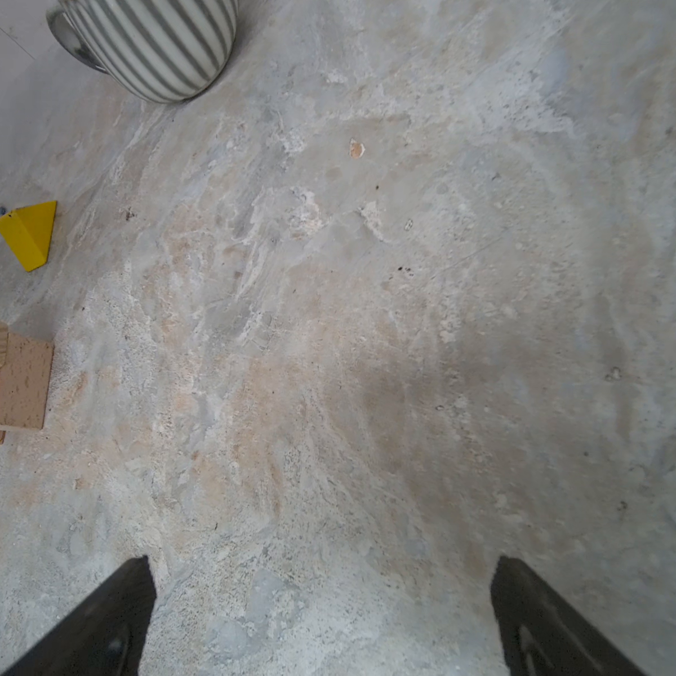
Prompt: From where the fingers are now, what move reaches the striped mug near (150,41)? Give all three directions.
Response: Left: 3.7in, up: 5.7in, forward: 8.4in

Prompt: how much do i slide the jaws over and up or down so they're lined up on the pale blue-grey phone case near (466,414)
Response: There isn't a pale blue-grey phone case in this view.

